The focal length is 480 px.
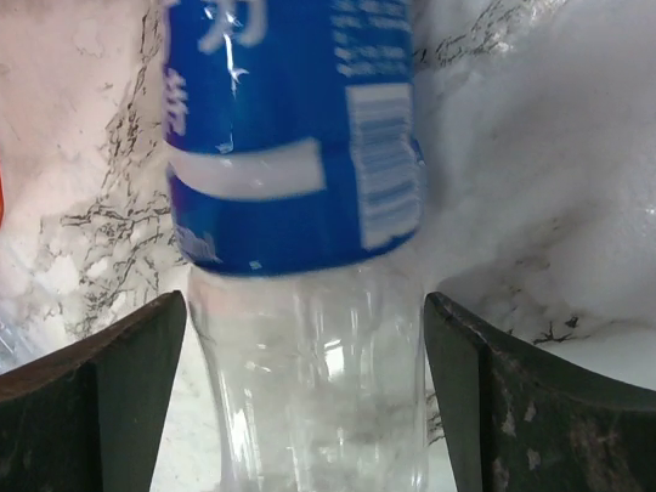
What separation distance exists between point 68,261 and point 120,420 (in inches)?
5.99

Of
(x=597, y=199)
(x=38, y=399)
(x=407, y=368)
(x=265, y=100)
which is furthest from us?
(x=407, y=368)

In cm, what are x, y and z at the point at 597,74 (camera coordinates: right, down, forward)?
(6.5, -4.1, 11.4)

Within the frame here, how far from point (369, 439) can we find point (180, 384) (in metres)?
0.093

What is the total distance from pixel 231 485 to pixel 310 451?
58 mm

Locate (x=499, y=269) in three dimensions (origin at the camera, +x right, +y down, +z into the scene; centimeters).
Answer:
(5.0, 0.7, 14.0)

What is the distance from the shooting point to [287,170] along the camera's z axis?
0.337 feet

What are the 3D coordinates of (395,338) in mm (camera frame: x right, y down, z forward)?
(23, 31, 163)

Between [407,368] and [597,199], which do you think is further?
[407,368]

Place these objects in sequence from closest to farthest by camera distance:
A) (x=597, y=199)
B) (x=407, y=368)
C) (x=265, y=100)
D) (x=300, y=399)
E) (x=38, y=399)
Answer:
(x=38, y=399)
(x=265, y=100)
(x=597, y=199)
(x=407, y=368)
(x=300, y=399)

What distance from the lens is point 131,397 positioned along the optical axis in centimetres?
10.4

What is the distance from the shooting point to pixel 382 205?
11.0cm

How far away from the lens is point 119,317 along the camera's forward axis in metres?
0.222

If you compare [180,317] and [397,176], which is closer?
[397,176]

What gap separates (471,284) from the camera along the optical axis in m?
0.145

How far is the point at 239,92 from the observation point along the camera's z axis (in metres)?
0.099

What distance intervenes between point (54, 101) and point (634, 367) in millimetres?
229

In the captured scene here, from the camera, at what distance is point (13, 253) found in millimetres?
242

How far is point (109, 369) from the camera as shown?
0.313 feet

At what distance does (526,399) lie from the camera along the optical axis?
2.92 inches

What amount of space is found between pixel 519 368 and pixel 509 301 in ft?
0.201

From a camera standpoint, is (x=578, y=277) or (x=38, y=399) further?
(x=578, y=277)

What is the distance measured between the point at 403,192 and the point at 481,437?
55mm
